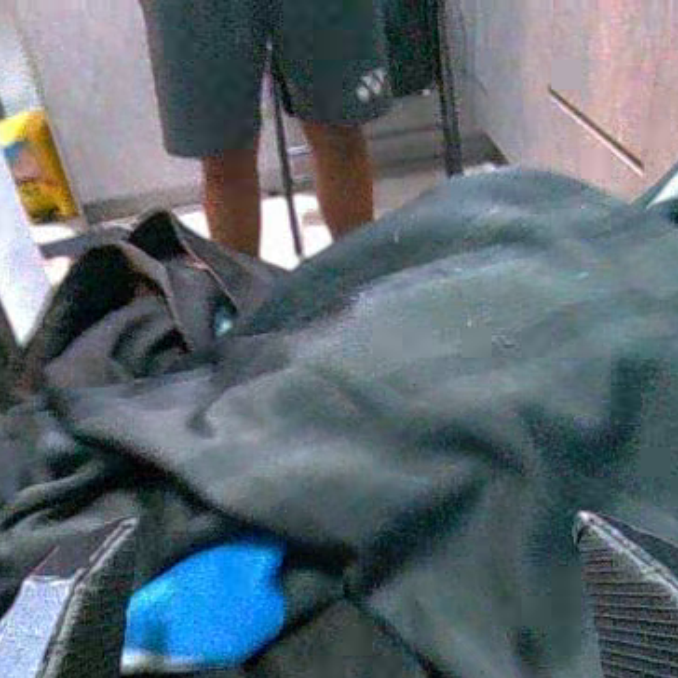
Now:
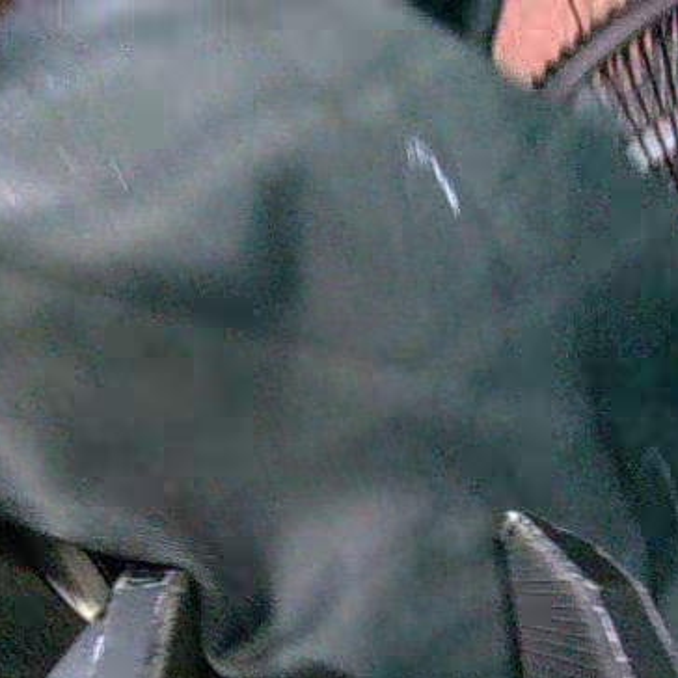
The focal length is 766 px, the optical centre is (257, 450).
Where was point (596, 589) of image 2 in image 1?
on the gripper
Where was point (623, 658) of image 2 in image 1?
on the gripper
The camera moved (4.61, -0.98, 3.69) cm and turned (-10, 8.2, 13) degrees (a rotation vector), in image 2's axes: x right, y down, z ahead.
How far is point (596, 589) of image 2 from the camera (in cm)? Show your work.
Same point in image 1: it moves with the camera, so can't triangulate
Depth ~ 8.5 cm
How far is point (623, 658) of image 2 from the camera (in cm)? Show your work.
Same point in image 1: it moves with the camera, so can't triangulate
Depth ~ 7.5 cm
